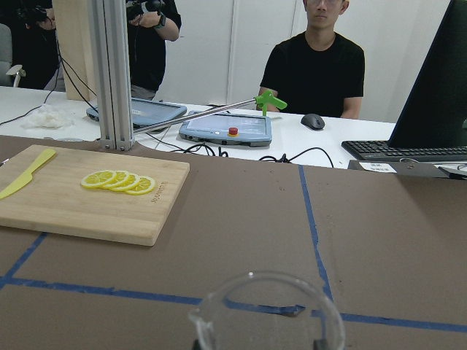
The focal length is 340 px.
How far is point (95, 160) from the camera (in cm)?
65.2
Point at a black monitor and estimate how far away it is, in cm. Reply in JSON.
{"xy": [432, 122], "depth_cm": 76.7}
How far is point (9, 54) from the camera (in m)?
2.319
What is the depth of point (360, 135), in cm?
123.2
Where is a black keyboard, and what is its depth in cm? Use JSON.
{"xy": [376, 151], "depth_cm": 106.4}
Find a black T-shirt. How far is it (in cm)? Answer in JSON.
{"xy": [314, 80], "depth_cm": 160.2}
